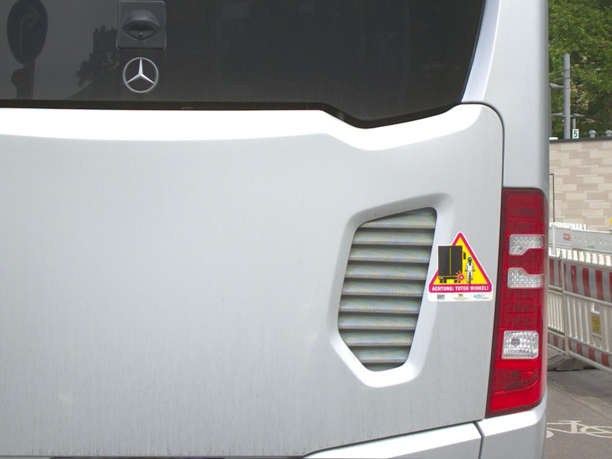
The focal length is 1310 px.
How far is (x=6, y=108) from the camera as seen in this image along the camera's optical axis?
149 inches

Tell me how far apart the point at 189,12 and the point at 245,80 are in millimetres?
256

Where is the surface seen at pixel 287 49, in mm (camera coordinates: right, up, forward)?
(-55, 521, 3822)

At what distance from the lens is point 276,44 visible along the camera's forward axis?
12.6 ft

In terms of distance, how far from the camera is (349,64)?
384cm

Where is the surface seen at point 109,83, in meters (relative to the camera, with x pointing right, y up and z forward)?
(-0.57, 0.42, 3.80)

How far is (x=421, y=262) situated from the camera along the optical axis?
3893mm

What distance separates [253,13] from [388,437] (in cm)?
129

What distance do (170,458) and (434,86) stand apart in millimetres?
1329

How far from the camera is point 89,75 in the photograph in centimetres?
380

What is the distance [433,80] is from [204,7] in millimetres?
701

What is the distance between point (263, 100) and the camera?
3797 mm

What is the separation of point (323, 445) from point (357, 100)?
1.00 metres

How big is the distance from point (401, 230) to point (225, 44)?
2.44 feet

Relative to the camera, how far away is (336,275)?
3801 mm

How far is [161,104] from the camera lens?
12.5 ft

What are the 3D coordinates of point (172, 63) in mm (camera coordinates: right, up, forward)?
(-388, 479, 3814)

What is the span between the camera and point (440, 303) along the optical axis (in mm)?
3835
